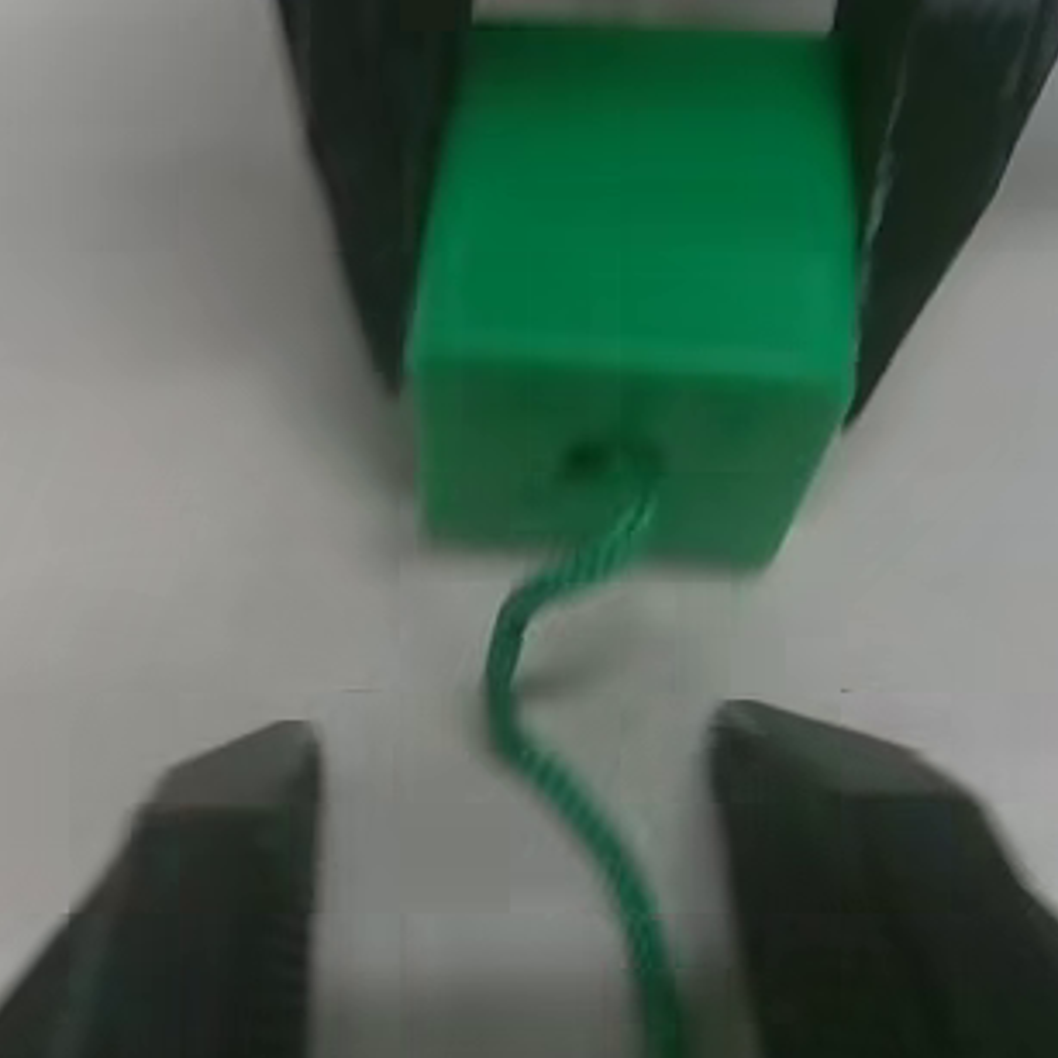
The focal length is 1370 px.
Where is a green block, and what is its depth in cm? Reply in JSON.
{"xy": [642, 249], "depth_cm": 8.8}
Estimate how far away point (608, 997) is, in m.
0.095
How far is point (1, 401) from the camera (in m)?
0.121
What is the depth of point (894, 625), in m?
0.106
